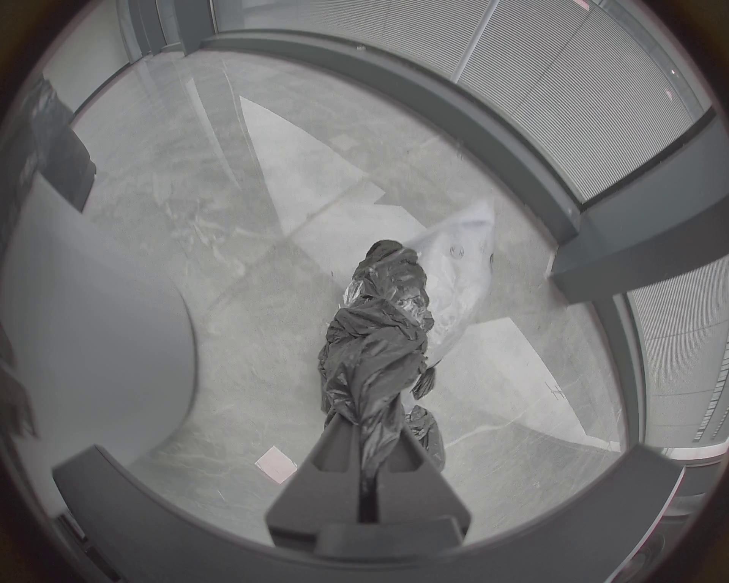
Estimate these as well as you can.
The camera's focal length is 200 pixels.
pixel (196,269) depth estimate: 159 mm
